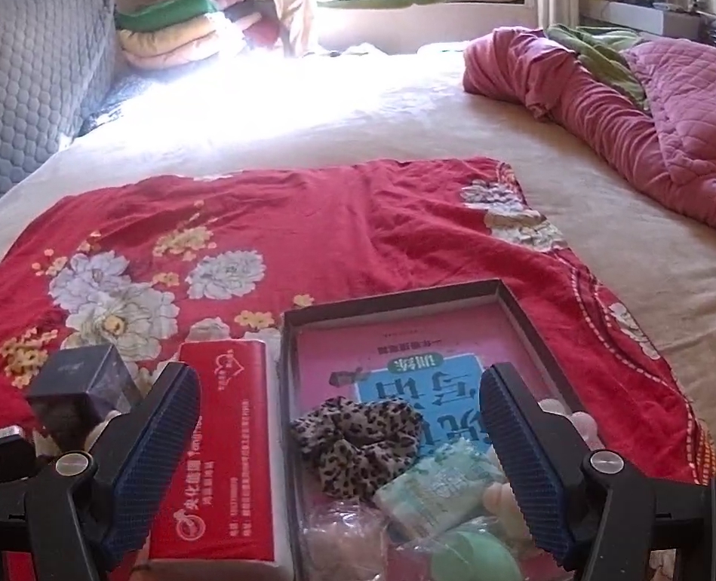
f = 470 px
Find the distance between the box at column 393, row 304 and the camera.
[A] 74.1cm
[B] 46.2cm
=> B
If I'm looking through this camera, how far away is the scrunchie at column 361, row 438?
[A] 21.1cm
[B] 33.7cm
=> B
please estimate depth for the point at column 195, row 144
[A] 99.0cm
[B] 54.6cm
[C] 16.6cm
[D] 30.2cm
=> A
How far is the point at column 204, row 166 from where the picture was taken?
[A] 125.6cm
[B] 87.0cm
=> B
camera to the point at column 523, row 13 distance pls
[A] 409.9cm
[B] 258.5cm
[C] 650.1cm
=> B
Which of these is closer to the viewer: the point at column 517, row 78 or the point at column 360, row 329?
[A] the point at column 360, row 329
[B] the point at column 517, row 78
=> A
